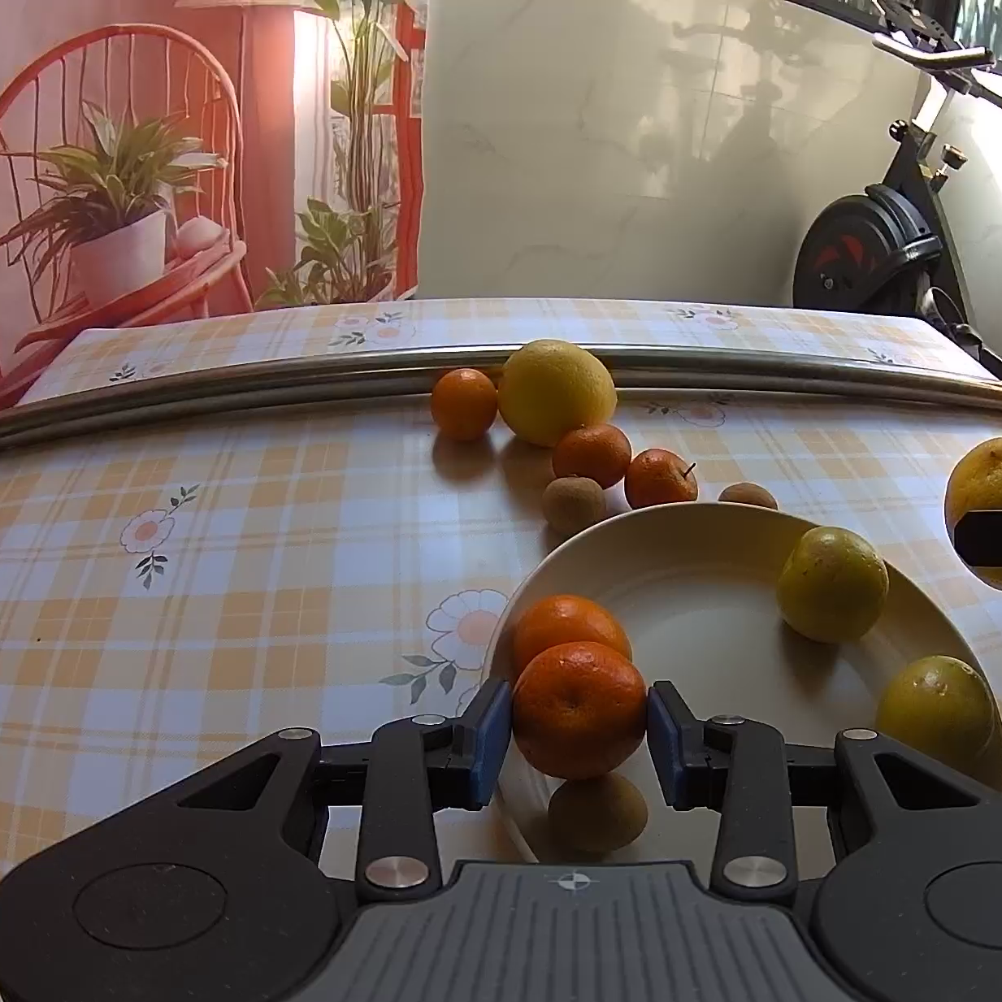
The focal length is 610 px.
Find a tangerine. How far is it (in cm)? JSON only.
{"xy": [579, 698], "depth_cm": 13.8}
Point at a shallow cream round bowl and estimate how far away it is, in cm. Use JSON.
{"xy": [683, 574], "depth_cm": 25.2}
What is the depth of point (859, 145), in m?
1.245
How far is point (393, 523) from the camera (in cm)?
26.8
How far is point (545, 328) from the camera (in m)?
0.432
